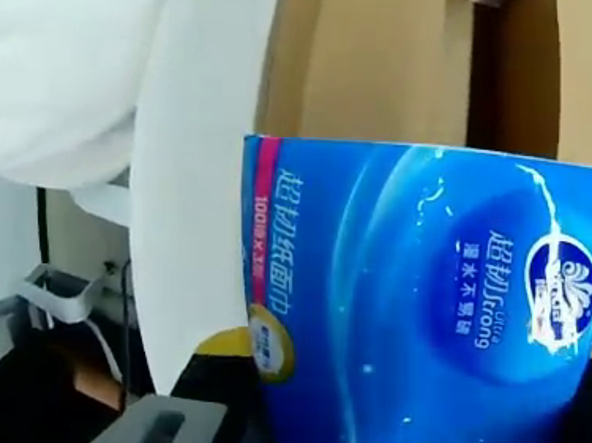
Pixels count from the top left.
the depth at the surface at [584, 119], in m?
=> 0.129 m
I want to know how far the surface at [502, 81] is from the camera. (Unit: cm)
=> 18.9 cm
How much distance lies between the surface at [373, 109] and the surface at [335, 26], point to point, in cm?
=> 7.4 cm
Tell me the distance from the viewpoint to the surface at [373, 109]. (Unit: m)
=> 0.225 m
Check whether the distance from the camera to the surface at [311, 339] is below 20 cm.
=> Yes
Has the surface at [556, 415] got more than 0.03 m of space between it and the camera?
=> Yes
